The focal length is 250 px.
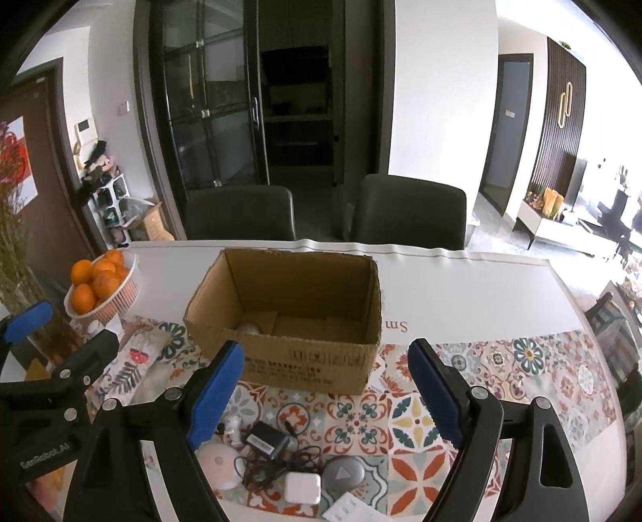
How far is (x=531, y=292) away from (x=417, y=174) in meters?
1.004

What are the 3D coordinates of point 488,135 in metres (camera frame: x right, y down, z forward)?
(0.945, -0.811, 1.022)

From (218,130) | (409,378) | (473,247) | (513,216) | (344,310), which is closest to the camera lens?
(409,378)

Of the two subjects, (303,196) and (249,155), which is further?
(303,196)

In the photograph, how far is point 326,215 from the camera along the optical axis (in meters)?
2.153

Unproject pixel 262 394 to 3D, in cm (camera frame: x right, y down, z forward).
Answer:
(-9.7, 18.3, 34.5)

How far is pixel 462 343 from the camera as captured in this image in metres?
0.401

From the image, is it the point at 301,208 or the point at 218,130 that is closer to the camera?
the point at 218,130

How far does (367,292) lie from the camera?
38.5cm

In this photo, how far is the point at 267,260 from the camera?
14.47 inches

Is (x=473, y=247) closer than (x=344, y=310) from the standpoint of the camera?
No

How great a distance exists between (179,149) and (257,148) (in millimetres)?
603

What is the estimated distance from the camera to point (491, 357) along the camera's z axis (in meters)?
0.372

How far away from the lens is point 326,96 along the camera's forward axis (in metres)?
2.437

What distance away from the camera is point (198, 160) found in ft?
4.582

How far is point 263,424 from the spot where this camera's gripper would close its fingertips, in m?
0.243

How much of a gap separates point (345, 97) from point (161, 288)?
139.7cm

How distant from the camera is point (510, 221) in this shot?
7.318 ft

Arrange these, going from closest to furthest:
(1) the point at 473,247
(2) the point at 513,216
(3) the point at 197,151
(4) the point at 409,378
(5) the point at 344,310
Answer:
(4) the point at 409,378
(5) the point at 344,310
(3) the point at 197,151
(1) the point at 473,247
(2) the point at 513,216

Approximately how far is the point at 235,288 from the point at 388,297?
29.8 centimetres

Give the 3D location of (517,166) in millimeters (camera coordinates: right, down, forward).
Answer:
(2161, -1237, 1930)

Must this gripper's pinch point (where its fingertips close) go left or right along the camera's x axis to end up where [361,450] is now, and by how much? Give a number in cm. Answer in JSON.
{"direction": "right", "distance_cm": 5.0}

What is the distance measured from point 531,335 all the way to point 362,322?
0.395 metres

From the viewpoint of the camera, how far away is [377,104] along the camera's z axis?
113.6 cm

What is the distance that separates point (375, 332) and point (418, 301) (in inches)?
9.72

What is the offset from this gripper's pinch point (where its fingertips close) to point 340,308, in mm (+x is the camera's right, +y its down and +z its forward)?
(27, 17, 292)

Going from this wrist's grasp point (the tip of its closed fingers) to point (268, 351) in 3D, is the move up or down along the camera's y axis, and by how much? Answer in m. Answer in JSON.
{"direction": "down", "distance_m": 0.048}
